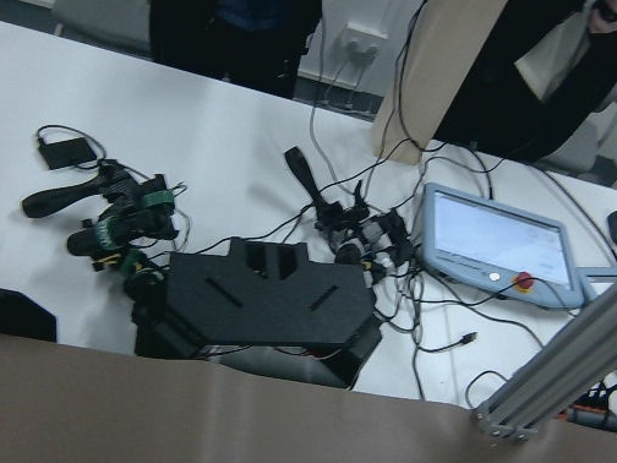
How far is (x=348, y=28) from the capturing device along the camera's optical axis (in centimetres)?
229.4

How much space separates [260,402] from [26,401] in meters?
0.217

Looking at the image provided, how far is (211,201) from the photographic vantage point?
0.922 m

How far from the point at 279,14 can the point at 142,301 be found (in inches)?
36.02

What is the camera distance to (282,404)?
0.594 meters

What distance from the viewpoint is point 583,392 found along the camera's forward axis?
571 millimetres

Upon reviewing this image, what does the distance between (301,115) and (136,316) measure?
0.626 metres

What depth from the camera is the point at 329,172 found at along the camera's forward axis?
41.20 inches

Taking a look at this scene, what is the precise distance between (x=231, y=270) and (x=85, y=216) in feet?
0.936

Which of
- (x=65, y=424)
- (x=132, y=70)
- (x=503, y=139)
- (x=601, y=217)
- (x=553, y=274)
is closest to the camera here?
(x=65, y=424)

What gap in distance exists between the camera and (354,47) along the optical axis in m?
2.360

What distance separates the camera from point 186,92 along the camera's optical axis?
109.1 cm

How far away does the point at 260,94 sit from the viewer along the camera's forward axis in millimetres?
1154

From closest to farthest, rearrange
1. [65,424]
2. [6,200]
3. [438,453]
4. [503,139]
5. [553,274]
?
[65,424] → [438,453] → [6,200] → [553,274] → [503,139]

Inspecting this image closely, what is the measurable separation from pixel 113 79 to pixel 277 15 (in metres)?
0.463

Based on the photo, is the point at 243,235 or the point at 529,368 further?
the point at 243,235

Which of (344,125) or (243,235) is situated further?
(344,125)

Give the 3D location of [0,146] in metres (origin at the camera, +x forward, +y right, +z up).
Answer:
(0.881, -0.458, 0.127)

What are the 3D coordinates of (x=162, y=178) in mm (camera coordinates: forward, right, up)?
(767, -192, 70)

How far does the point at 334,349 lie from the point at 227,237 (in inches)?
11.62

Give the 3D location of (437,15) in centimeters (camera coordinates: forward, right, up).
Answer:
(92.4, 21.0, 35.0)

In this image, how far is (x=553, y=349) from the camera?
54.4 centimetres

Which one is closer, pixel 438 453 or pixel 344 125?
pixel 438 453
